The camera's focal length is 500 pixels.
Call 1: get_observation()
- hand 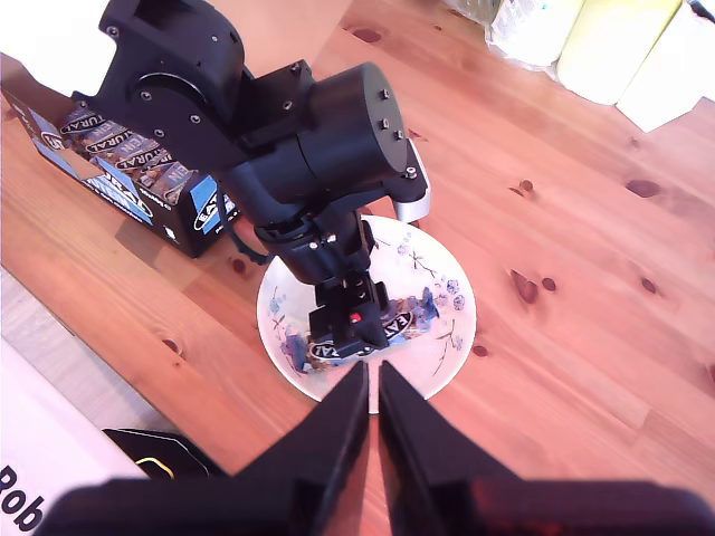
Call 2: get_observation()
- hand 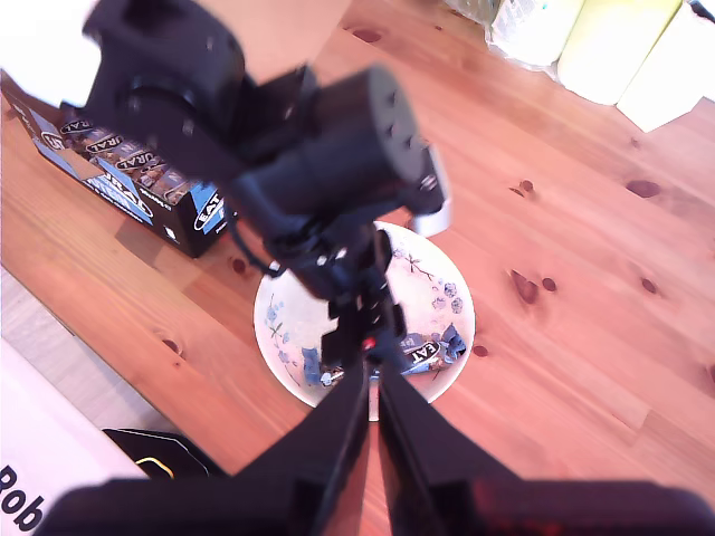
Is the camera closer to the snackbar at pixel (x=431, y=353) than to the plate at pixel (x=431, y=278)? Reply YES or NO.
YES
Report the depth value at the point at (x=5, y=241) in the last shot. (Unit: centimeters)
48.9
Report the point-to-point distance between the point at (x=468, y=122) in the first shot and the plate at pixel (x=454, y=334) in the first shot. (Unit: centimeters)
30.2
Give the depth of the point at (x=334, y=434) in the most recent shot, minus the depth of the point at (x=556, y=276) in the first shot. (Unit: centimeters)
-43.1
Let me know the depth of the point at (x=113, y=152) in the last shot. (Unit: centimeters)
49.1
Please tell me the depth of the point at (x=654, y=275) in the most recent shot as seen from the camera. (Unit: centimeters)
53.3
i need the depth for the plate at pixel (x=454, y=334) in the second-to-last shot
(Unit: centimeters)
45.7
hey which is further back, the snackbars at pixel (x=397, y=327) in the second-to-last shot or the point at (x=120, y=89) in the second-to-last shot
snackbars at pixel (x=397, y=327) in the second-to-last shot
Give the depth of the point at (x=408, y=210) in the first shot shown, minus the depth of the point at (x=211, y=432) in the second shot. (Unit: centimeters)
-9.0
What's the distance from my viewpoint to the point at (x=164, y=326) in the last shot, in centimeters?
45.9
